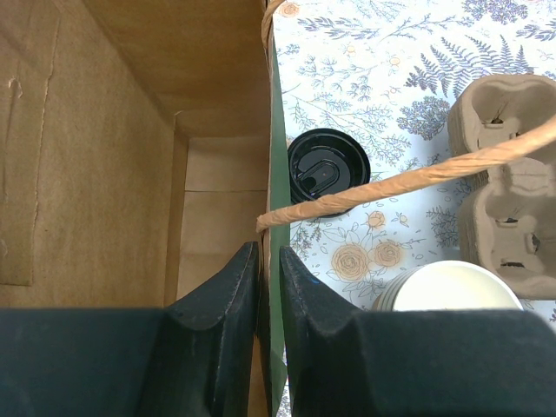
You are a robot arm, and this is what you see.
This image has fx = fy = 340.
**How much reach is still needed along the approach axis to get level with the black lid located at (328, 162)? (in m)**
0.190 metres

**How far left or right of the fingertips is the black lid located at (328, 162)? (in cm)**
right: 6.1 centimetres

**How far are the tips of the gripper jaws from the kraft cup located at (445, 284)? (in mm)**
152 millimetres

